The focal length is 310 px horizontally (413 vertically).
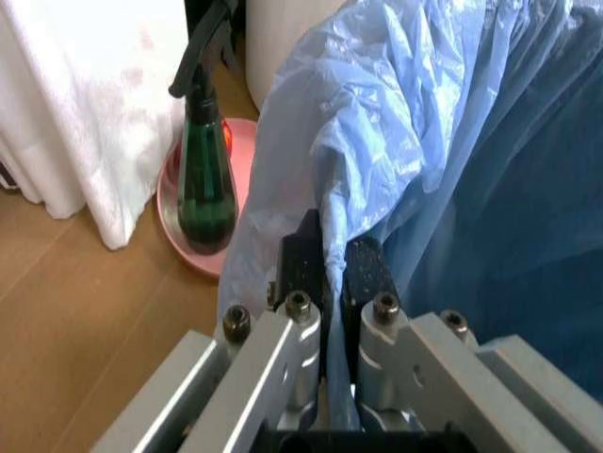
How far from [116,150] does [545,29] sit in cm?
38.3

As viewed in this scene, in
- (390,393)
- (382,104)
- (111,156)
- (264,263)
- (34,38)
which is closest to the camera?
(390,393)

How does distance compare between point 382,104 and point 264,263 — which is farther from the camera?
point 264,263

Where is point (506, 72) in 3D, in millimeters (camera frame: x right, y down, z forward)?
(114, -64, 167)

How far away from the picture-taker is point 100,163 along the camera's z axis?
32.4 cm

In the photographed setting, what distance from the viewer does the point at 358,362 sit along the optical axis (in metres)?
0.09

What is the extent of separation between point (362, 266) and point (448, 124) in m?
0.07

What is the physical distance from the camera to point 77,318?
14.16 inches

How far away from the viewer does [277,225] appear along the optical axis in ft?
0.46

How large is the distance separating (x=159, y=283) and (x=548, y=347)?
1.317 feet

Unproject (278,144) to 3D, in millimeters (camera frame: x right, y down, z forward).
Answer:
(-10, -29, 141)

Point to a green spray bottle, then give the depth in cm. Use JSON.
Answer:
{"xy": [206, 184], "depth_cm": 35.5}

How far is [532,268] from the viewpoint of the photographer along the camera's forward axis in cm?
22.3

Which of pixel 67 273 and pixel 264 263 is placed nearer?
pixel 264 263

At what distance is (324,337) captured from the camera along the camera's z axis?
0.10 m

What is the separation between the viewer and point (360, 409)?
9.5cm

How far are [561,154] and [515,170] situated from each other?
0.02 m

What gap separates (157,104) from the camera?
0.38 metres

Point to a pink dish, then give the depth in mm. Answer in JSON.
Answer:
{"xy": [177, 212], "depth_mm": 411}
